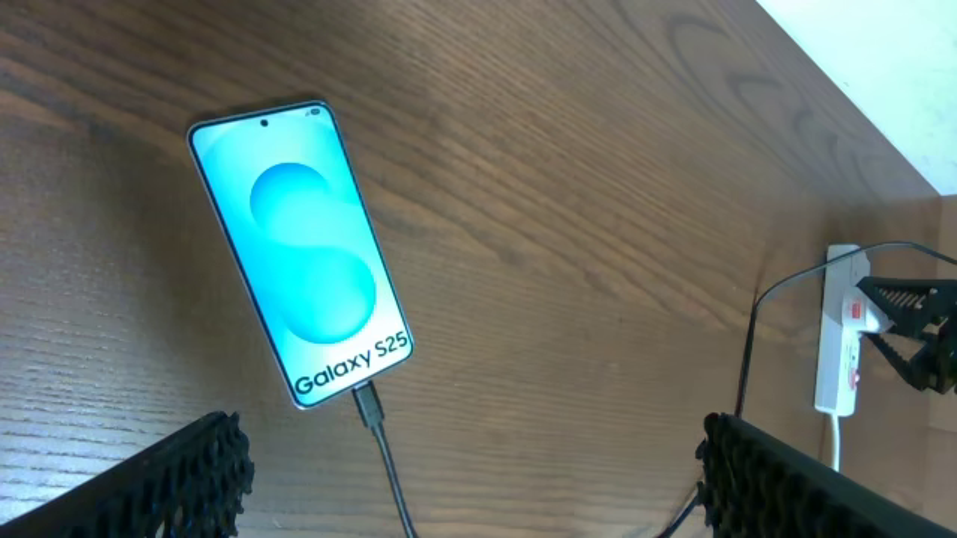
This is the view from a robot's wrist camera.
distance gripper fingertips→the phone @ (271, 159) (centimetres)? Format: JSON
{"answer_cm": 19.4}
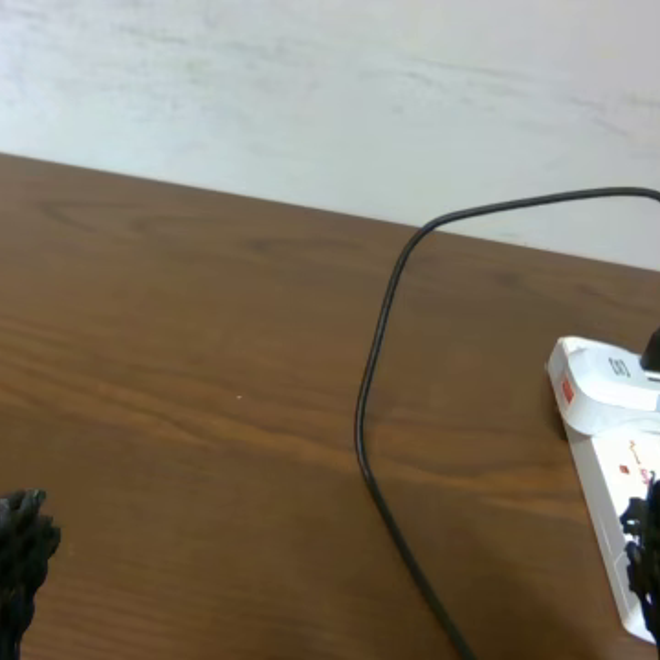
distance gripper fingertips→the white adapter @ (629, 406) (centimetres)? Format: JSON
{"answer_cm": 27.6}
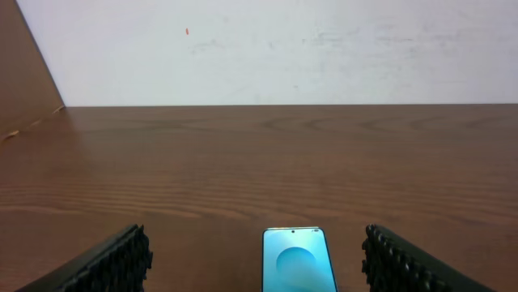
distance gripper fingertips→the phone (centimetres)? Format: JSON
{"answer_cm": 18.6}
